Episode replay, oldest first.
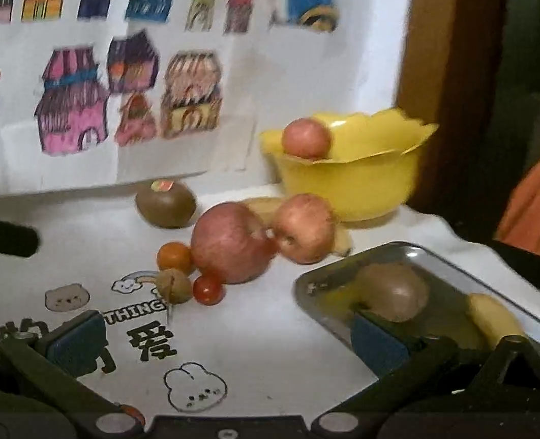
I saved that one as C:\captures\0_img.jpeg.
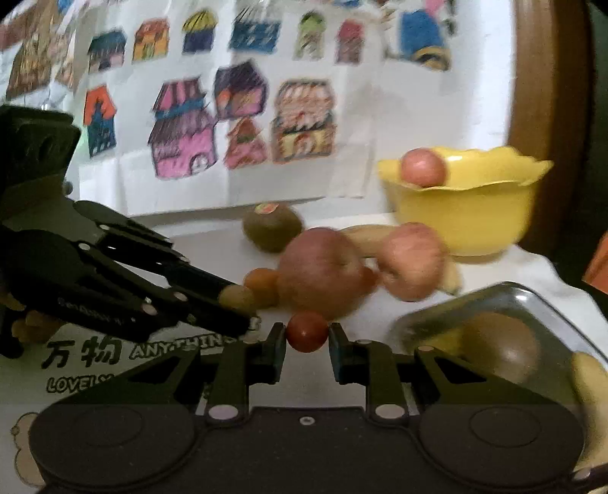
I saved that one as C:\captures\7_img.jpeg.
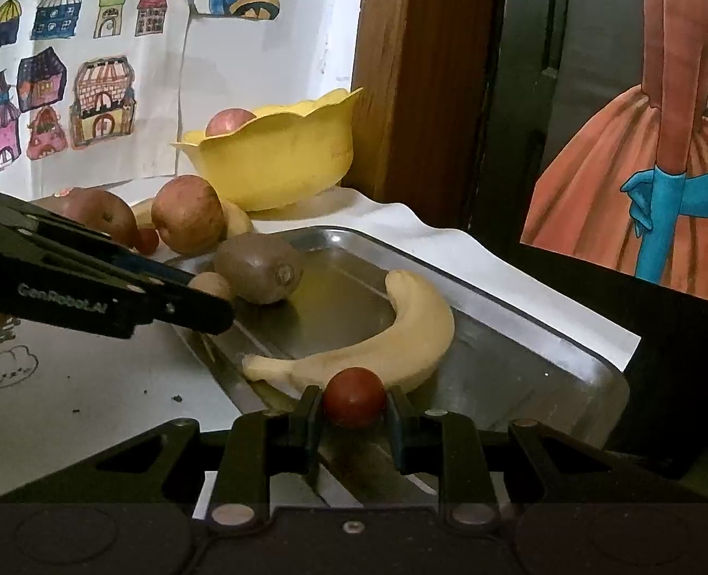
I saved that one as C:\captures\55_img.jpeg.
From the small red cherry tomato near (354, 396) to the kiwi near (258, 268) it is 15 cm.
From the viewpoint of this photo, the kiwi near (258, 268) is 26 cm away.
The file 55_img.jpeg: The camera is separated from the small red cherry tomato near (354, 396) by 13 cm.
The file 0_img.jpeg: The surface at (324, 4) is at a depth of 48 cm.
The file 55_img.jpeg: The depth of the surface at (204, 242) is 33 cm.
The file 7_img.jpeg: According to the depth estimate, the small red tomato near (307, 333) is 13 cm from the camera.
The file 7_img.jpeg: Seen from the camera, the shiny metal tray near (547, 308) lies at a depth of 21 cm.
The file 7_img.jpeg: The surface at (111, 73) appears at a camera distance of 20 cm.
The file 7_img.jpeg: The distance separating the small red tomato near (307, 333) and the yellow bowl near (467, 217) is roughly 20 cm.
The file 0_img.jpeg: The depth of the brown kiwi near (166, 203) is 38 cm.
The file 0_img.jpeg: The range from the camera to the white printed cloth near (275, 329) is 29 cm.
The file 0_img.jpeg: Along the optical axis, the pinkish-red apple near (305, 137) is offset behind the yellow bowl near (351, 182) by 8 cm.
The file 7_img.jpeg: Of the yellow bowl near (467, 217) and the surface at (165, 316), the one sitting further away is the yellow bowl near (467, 217).
